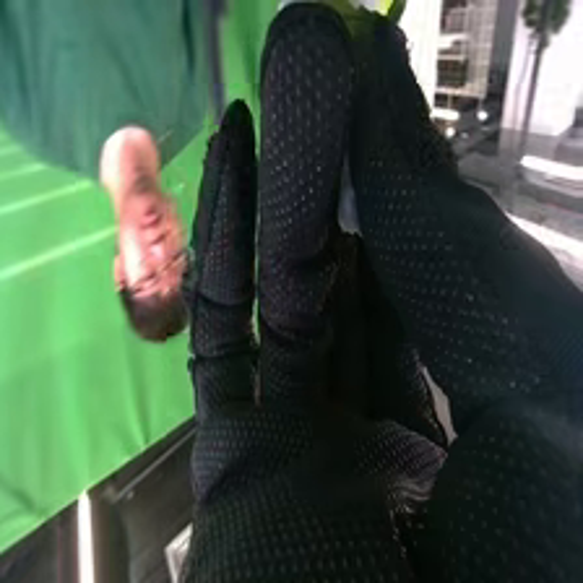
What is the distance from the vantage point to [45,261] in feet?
3.811

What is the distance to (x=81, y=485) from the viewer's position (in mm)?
1430

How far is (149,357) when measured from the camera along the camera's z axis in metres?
1.492

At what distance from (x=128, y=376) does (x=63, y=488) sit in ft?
1.329

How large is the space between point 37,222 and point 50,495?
2.427 feet

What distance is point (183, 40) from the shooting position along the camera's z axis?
0.900m

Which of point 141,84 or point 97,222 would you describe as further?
point 97,222

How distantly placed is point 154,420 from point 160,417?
26mm

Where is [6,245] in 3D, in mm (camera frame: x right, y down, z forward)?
(-1063, -90, 1079)

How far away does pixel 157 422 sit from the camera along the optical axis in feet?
5.234

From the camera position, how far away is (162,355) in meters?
1.532

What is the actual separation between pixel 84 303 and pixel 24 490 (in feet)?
1.779

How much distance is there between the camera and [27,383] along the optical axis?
1209mm

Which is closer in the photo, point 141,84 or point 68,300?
point 141,84

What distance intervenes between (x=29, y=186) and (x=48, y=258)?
0.167 metres

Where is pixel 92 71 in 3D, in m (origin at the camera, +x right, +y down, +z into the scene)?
(-0.520, -0.315, 0.749)

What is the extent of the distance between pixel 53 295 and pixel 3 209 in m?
0.234

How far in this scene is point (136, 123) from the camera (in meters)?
0.852

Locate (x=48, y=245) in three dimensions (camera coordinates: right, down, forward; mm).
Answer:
(-977, -96, 1155)

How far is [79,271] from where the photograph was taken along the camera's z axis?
4.066ft

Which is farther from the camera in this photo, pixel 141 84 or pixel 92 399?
pixel 92 399
